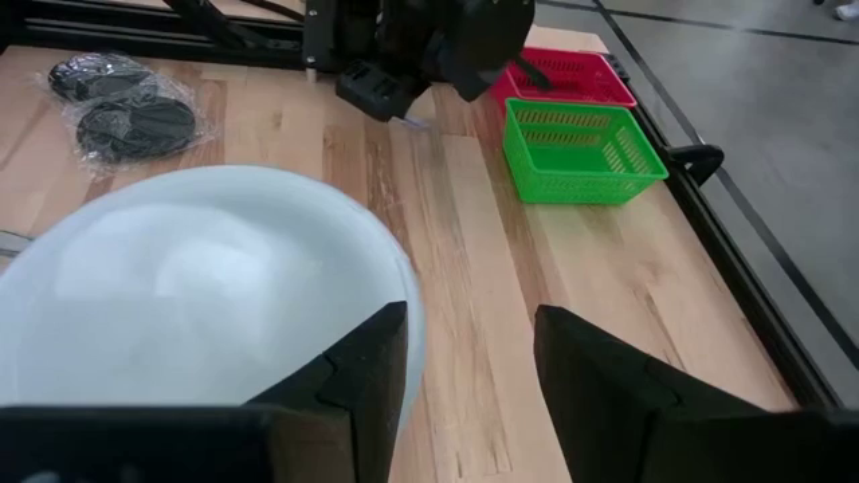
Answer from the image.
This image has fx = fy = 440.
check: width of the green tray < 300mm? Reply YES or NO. YES.
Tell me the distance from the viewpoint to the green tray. Estimated at 523mm.
